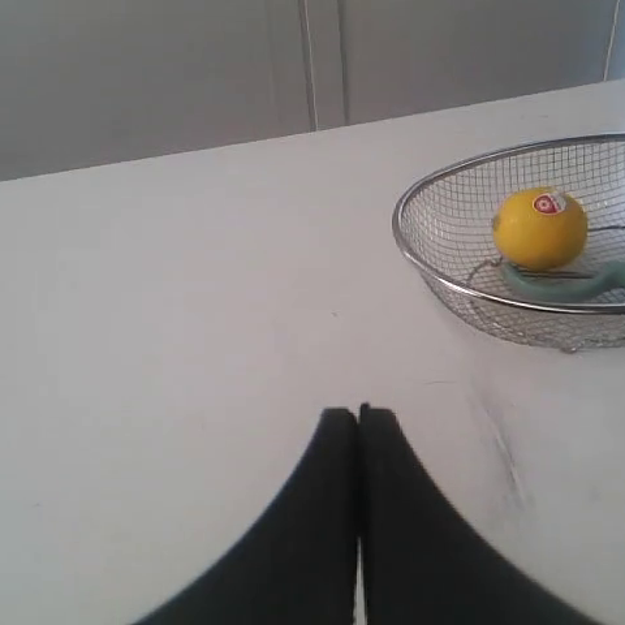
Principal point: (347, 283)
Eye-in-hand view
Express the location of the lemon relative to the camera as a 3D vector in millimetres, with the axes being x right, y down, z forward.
(125, -39, 421)
